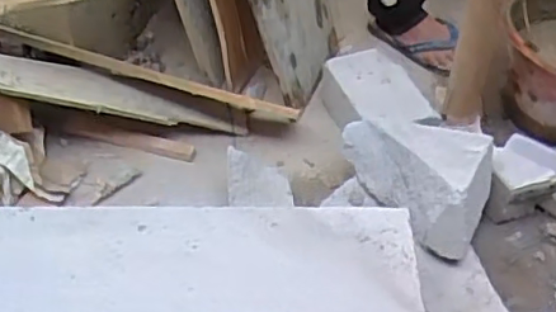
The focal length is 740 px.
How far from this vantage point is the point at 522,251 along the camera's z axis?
1168 millimetres

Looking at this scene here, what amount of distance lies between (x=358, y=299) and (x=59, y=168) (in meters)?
0.67

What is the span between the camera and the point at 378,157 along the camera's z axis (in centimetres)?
115.5

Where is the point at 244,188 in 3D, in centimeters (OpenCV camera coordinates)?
(-5.2, 5.0, 116.6)

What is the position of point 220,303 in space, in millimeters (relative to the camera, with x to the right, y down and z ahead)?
(-63, 162, 824)

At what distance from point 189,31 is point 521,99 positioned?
2.021ft

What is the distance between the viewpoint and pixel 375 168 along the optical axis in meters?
1.15

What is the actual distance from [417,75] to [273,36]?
0.33 metres

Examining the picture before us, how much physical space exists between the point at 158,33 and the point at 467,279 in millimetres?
929

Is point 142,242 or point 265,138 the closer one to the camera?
point 142,242

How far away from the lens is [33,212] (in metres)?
0.92

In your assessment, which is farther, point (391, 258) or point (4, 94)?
point (4, 94)

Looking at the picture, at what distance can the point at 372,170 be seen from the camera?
116.0 centimetres

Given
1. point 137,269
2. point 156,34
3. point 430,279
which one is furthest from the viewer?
point 156,34

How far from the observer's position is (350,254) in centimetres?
87.5

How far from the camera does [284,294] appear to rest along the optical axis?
2.734 ft

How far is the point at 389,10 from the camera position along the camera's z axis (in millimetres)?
1491

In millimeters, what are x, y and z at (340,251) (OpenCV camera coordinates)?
(75, 113, 877)

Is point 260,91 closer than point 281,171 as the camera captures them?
No

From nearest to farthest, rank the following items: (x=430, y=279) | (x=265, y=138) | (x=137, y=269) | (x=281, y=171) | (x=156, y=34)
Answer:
(x=137, y=269), (x=430, y=279), (x=281, y=171), (x=265, y=138), (x=156, y=34)

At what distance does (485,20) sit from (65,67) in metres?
0.75

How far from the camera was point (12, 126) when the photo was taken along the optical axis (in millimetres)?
1261

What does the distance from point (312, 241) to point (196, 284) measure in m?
0.15
